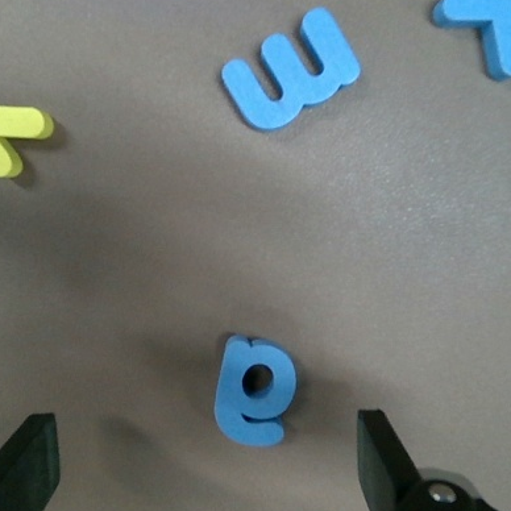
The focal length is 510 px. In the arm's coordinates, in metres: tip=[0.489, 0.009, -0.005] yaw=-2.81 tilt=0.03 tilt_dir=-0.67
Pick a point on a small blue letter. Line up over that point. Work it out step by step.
Small blue letter: at (246, 416)
Where the gripper would land: (209, 418)
Error right in the picture ≈ 0.013 m
Error up in the picture ≈ 0.003 m
Picture right, in the arm's axes = (cos(yaw), sin(yaw)) = (cos(-2.81), sin(-2.81)) = (-0.946, -0.326)
Picture up, in the arm's axes = (-sin(yaw), cos(yaw)) = (0.326, -0.946)
Move = error right × picture right + error up × picture up = 0.013 × (-0.946, -0.326) + 0.003 × (0.326, -0.946) = (-0.011, -0.007) m
New position = tip + move = (0.489, 0.009) + (-0.011, -0.007) = (0.478, 0.002) m
Length of the move = √((-0.011)² + (-0.007)²) = 0.013 m
Lined up already (within 0.02 m)? 0.013 < 0.02, so yes
